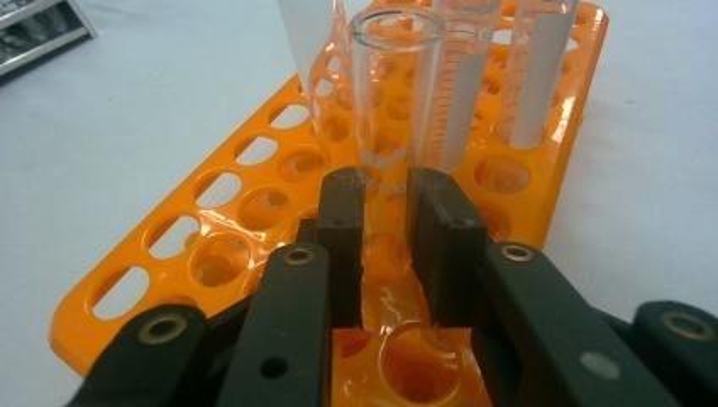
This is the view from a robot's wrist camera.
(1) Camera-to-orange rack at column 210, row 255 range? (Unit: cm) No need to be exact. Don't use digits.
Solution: twelve centimetres
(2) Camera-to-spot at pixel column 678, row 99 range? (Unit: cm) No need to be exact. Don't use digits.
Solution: twenty centimetres
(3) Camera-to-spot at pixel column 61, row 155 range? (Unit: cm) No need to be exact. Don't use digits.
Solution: twenty-four centimetres
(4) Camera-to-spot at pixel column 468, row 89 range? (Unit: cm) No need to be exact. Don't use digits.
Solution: ten centimetres
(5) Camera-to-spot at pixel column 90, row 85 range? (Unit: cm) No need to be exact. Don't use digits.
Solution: thirty centimetres
